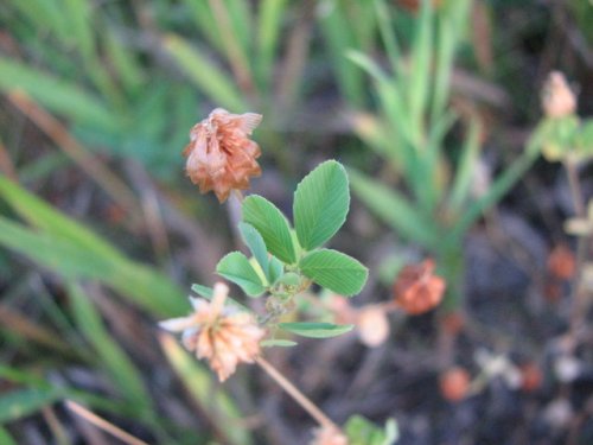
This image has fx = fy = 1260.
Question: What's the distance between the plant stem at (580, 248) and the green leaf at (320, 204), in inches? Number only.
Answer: 3.2

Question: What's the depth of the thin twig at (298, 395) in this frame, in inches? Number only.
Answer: 7.5

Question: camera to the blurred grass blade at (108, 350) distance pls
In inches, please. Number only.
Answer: 10.2

